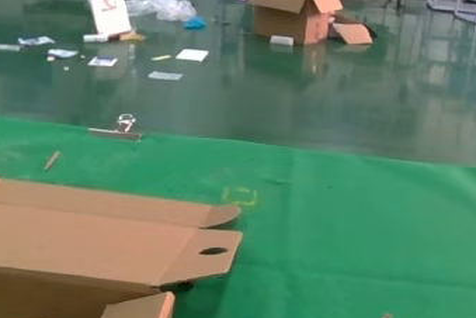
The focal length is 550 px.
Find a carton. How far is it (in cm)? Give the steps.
Position in the image: (287, 11)
Edges: (254, 11), (328, 19)
Span in pixels = sqrt((328 - 254)^2 + (19 - 11)^2) = 74 px
Real span ≈ 57.2 cm
Depth = focal length * real span / span in pixels = 550 * 57.2 / 74 = 425.1 cm
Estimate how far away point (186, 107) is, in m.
2.961
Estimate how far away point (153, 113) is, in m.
2.846
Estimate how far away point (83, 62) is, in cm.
345.0
